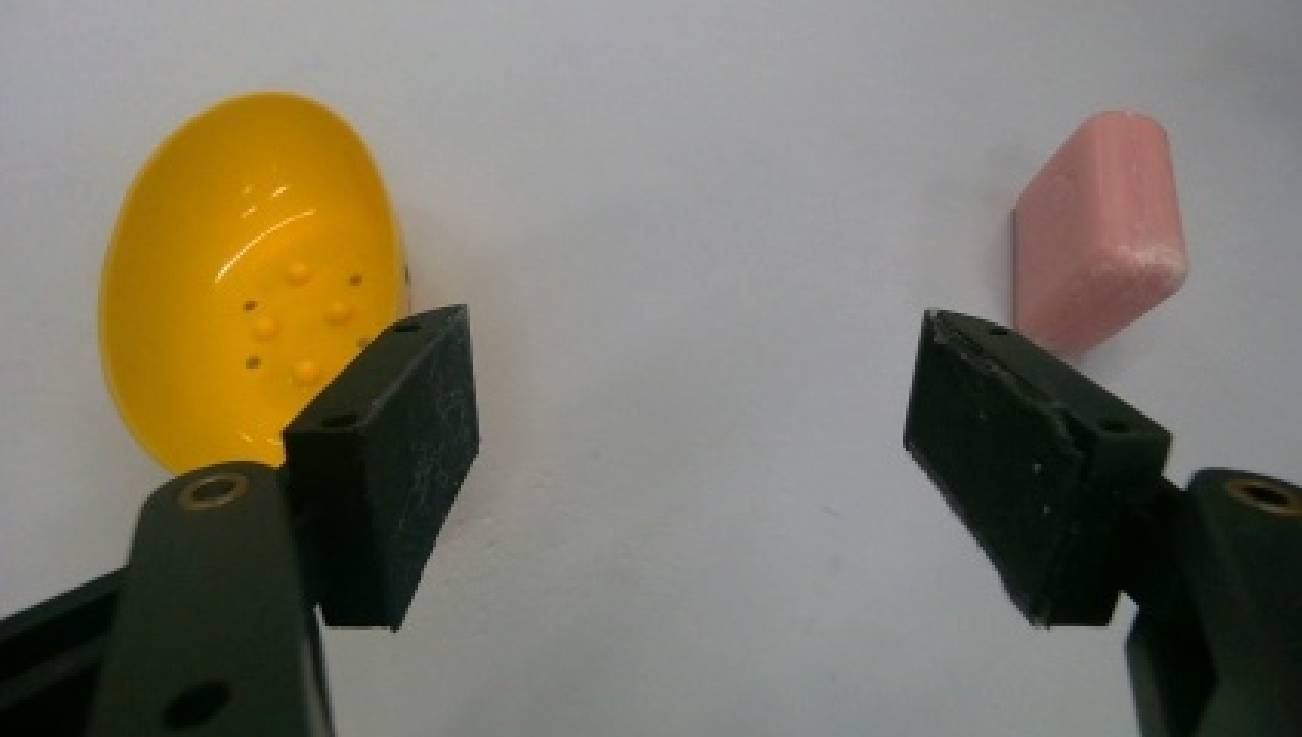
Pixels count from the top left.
Looking at this photo's reflection in a mirror, which side of the picture is the bar on, left or right?
(A) left
(B) right
-> A
If the camera pans right, does the bar leave the frame later or earlier than whatever is at the centre right now?
(A) earlier
(B) later
-> B
